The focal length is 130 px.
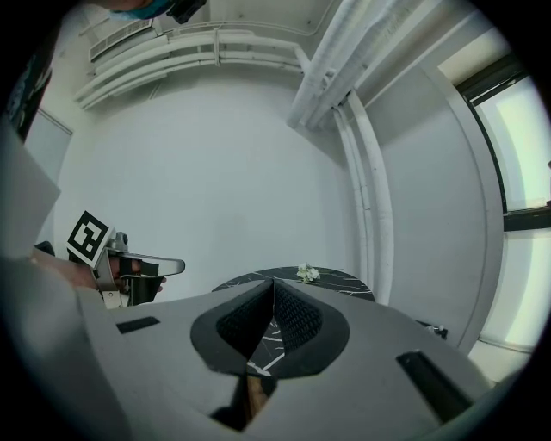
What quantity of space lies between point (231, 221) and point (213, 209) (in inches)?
6.15

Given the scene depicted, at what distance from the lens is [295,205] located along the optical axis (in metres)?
1.027

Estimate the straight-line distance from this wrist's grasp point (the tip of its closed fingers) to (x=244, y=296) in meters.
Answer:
0.032

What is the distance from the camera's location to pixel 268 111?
3.468ft

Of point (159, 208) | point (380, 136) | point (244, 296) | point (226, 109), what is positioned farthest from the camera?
point (226, 109)

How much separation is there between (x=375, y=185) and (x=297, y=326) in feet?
2.855

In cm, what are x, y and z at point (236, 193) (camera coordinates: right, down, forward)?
(-29.2, -19.0, 94.1)

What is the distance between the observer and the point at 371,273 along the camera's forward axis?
28.64 inches

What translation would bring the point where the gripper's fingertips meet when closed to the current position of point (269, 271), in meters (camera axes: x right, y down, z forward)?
(-0.033, 0.326, 0.784)

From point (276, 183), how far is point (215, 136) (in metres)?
0.665

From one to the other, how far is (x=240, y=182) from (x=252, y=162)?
0.635 feet

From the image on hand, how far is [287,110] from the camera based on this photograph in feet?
3.608

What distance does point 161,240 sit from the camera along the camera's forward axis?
797 millimetres

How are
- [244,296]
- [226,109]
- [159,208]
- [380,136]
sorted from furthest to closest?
[226,109]
[159,208]
[380,136]
[244,296]

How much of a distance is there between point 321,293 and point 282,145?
1.191 meters

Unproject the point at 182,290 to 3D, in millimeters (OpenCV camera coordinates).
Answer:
(-713, 550, 795)

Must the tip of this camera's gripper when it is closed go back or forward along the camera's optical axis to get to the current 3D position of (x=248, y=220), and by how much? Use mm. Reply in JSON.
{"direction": "forward", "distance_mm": 839}

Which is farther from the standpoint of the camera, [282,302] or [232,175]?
[232,175]

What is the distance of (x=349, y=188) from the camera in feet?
3.543

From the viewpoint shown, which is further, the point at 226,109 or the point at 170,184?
the point at 226,109

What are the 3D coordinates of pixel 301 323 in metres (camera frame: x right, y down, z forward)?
(0.017, 0.066, 0.068)

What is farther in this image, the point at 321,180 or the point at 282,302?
the point at 321,180

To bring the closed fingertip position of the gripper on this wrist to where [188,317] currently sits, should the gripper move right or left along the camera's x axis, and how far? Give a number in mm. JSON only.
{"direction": "left", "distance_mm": 36}

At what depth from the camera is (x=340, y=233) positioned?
1084 millimetres

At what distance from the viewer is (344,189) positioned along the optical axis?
44.50 inches

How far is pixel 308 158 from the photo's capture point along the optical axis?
1.089 m

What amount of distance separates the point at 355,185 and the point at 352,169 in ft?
0.405
